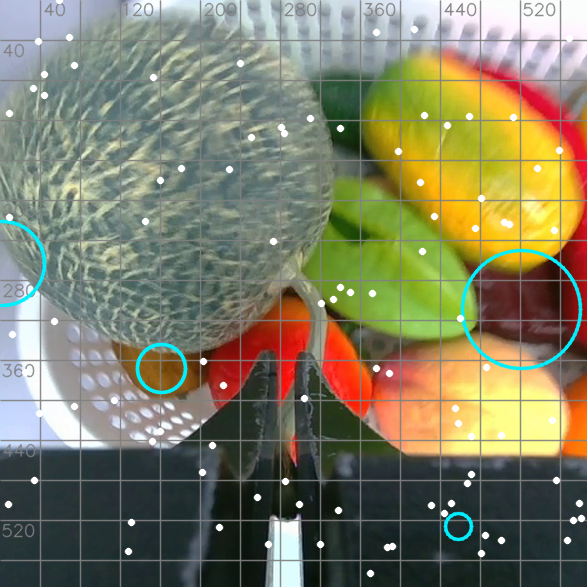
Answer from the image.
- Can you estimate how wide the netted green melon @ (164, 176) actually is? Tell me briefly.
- Maybe 3.7 inches.
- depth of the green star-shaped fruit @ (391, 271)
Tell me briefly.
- About 8.1 inches.
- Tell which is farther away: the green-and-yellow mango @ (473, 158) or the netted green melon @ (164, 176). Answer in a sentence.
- The green-and-yellow mango lies farther out.
